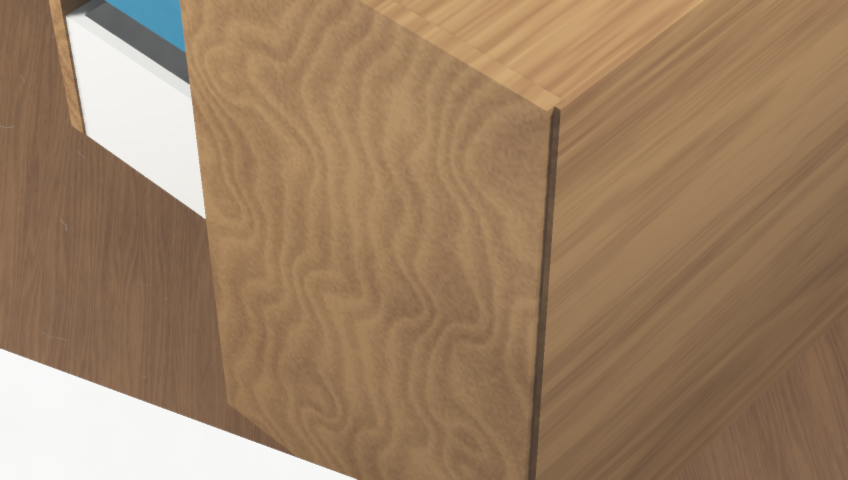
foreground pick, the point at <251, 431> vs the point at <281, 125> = point at <281, 125>
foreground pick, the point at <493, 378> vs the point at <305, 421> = point at <493, 378>
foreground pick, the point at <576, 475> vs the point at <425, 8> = point at <425, 8>
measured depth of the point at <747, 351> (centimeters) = 117.5
